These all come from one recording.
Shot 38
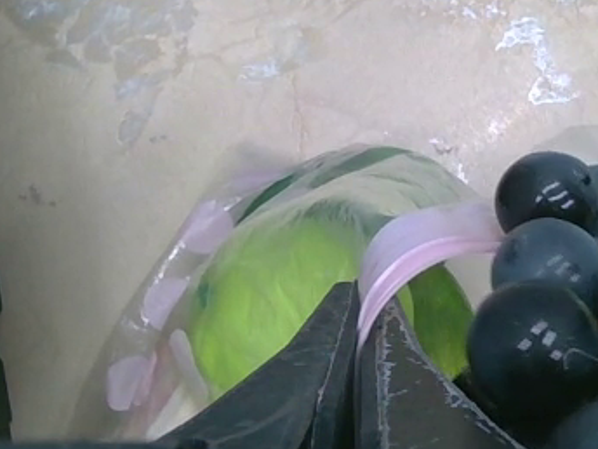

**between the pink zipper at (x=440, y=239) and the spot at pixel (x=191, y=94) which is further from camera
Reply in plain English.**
Between the pink zipper at (x=440, y=239) and the spot at pixel (x=191, y=94), the object deeper in the scene is the spot at pixel (x=191, y=94).

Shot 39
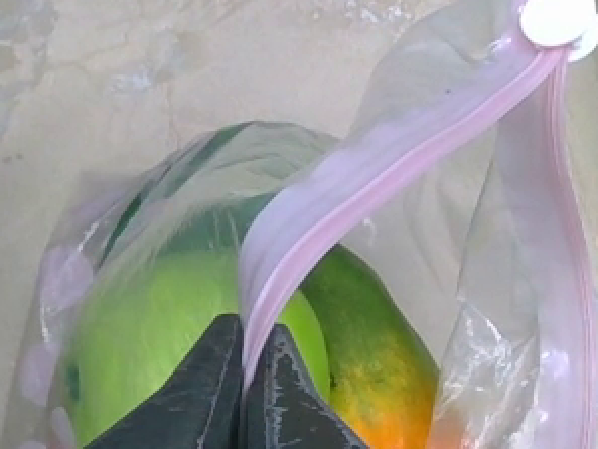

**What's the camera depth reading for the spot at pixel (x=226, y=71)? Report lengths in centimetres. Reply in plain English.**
By my estimate, the spot at pixel (x=226, y=71) is 44 centimetres from the camera.

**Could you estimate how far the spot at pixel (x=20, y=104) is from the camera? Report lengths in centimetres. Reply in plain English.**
The camera sees the spot at pixel (x=20, y=104) at a depth of 43 centimetres.

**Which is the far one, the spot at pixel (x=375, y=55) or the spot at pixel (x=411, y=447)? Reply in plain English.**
Measured from the camera, the farther of the spot at pixel (x=375, y=55) and the spot at pixel (x=411, y=447) is the spot at pixel (x=375, y=55).

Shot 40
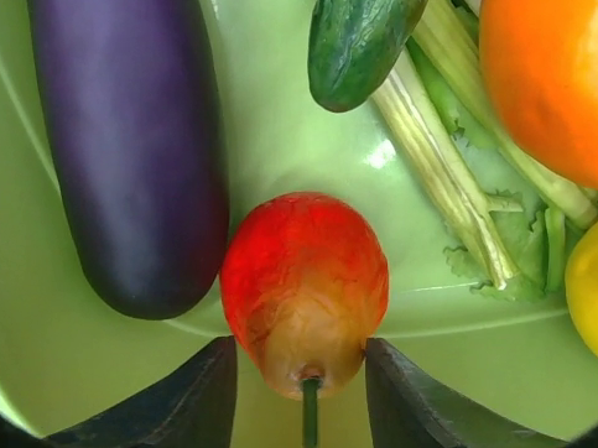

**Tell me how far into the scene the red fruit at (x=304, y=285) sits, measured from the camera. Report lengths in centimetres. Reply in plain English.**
The red fruit at (x=304, y=285) is at a depth of 15 centimetres.

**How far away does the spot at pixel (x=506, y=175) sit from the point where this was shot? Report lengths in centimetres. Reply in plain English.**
Looking through the camera, the spot at pixel (x=506, y=175) is about 20 centimetres away.

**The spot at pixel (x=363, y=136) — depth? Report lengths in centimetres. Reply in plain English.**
From the viewpoint of this photo, the spot at pixel (x=363, y=136) is 19 centimetres away.

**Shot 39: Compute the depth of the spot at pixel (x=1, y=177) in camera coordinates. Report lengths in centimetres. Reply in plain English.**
The estimated depth of the spot at pixel (x=1, y=177) from the camera is 42 centimetres.

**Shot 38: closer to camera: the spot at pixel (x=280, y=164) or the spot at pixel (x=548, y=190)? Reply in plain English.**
Of the spot at pixel (x=280, y=164) and the spot at pixel (x=548, y=190), the one in front from the camera's view is the spot at pixel (x=548, y=190).

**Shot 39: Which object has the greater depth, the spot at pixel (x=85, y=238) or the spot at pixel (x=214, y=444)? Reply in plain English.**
As for the spot at pixel (x=85, y=238) and the spot at pixel (x=214, y=444), the farther away is the spot at pixel (x=85, y=238).

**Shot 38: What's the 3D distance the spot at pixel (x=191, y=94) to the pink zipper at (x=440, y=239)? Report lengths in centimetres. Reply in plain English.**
The segment joining the spot at pixel (x=191, y=94) and the pink zipper at (x=440, y=239) has a length of 31 centimetres.

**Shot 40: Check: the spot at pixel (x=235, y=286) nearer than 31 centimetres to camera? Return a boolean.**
true

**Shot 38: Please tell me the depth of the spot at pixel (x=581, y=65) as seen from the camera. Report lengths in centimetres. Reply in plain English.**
The estimated depth of the spot at pixel (x=581, y=65) from the camera is 44 centimetres.

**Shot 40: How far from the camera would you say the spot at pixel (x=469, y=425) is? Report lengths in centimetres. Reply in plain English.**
The estimated depth of the spot at pixel (x=469, y=425) from the camera is 8 centimetres.

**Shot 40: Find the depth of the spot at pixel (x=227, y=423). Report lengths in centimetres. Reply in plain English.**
From where the picture was taken, the spot at pixel (x=227, y=423) is about 12 centimetres away.

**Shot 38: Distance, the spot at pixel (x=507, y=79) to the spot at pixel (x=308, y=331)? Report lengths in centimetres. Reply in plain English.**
Straight-line distance, the spot at pixel (x=507, y=79) to the spot at pixel (x=308, y=331): 36 centimetres.

